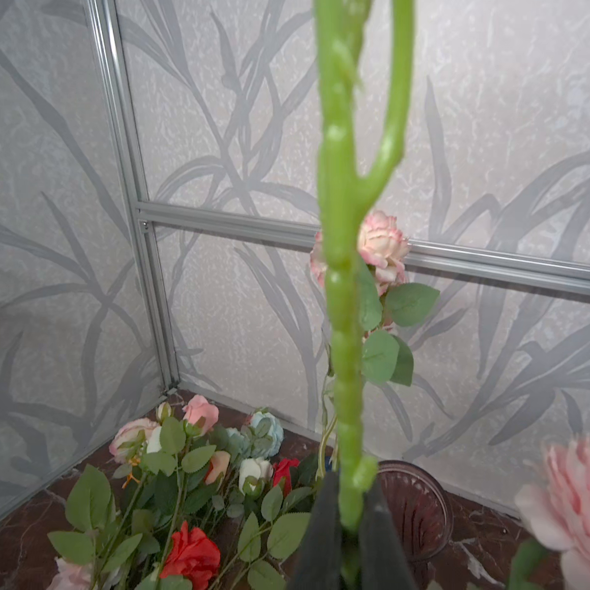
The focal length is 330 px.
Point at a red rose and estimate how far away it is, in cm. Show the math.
Location: (191, 562)
Edges: (172, 549), (219, 566)
Apparent size = √((219 - 172)² + (566 - 549)²) = 50 px
Physical size ≈ 6.2 cm
Distance from the camera = focal length × physical size / apparent size = 330 × 6.2 / 50 = 40.9 cm
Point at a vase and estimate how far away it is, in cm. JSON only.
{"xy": [418, 500], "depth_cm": 34.4}
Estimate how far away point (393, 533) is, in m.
0.069
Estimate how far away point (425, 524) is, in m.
0.331
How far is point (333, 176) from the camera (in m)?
0.056
